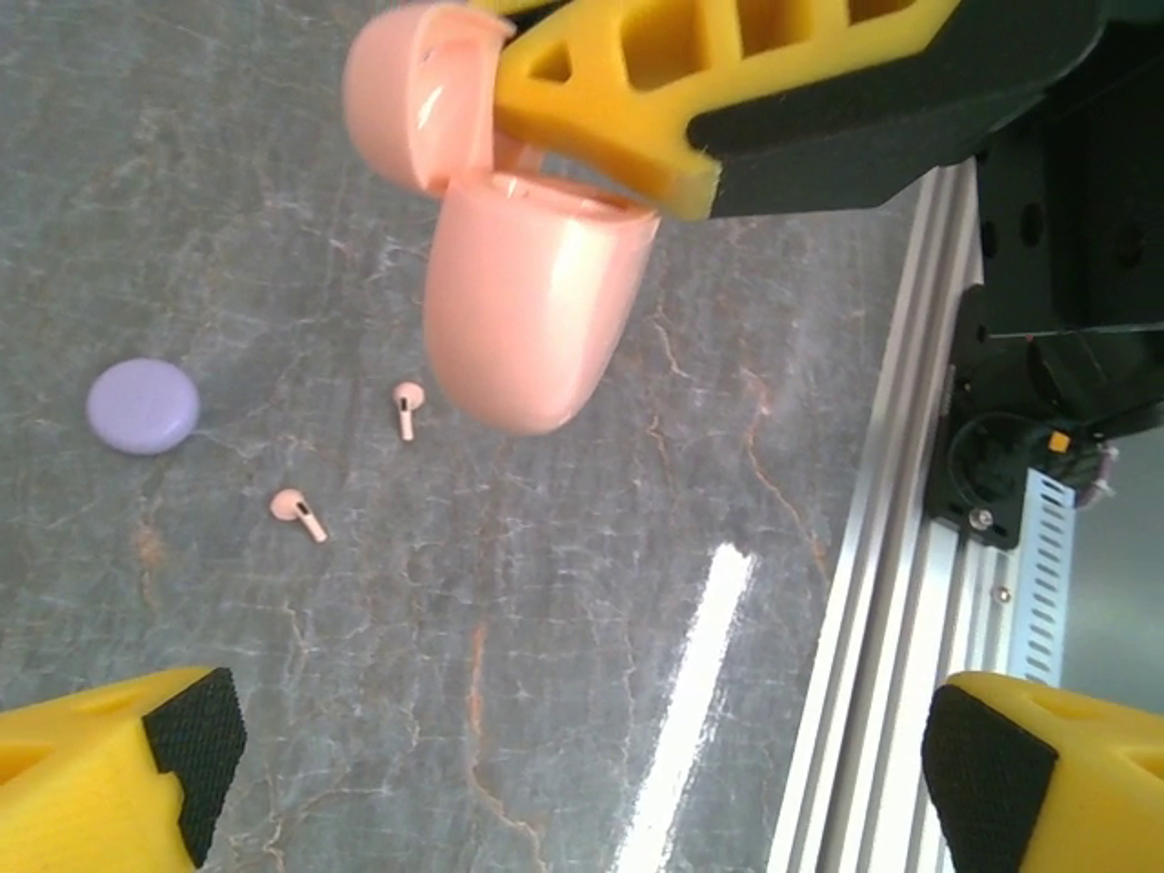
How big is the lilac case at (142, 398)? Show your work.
Actual size: about 4.8 cm
Edges: (142, 359), (142, 453)
Apparent size = 453 - 359 = 94 px
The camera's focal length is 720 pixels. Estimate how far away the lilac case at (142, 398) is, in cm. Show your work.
Depth = focal length * actual size / apparent size = 720 * 4.8 / 94 = 36.8 cm
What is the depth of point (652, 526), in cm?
42.0
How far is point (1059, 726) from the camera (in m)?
0.07
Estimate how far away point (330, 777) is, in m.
0.34
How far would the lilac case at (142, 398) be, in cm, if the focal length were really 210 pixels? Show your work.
Depth = focal length * actual size / apparent size = 210 * 4.8 / 94 = 10.7 cm
